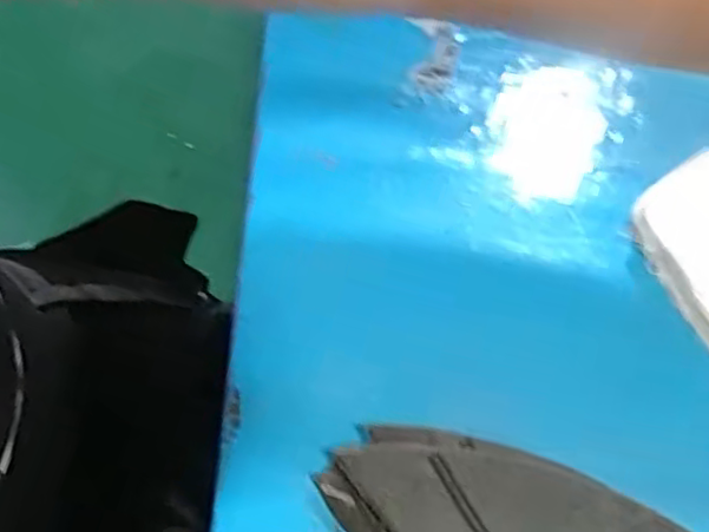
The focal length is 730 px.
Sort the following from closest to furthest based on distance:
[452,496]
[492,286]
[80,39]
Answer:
1. [452,496]
2. [492,286]
3. [80,39]

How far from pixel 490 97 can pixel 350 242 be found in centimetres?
10.1

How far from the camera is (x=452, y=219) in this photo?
1.107 ft

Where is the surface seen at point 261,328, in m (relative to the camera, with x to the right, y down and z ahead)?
(-0.039, 0.027, 0.315)

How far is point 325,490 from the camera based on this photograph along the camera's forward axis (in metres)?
0.276

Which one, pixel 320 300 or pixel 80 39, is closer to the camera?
pixel 320 300

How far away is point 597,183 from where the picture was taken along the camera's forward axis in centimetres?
34.1

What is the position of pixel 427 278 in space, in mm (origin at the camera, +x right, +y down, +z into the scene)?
(33, 6, 329)

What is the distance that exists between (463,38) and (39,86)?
353 mm

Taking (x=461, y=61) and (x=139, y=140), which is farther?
(x=139, y=140)

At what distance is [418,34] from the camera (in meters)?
0.365

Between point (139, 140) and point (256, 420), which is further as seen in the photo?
point (139, 140)

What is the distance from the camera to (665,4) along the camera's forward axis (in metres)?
0.194

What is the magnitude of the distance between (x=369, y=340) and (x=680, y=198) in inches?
5.85

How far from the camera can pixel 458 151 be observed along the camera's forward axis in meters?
0.350

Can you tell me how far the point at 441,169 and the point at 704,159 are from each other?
118 millimetres

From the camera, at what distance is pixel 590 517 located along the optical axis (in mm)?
251

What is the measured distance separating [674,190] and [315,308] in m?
0.165

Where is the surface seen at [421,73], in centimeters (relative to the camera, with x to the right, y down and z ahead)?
(3.3, -9.4, 35.8)

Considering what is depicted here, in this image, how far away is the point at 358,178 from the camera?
13.54 inches

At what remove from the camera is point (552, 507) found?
25.3cm

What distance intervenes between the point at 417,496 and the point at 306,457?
52mm

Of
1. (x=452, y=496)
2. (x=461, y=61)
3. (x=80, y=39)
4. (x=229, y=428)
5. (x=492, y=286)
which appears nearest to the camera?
(x=452, y=496)
